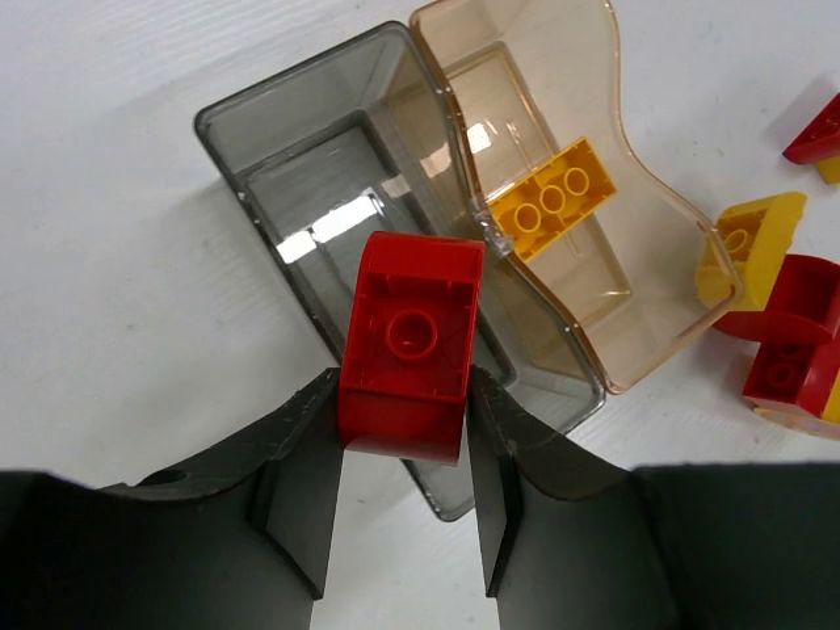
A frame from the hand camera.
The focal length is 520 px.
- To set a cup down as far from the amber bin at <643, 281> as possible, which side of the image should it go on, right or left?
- left
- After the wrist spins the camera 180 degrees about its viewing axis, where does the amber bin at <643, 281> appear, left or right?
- left
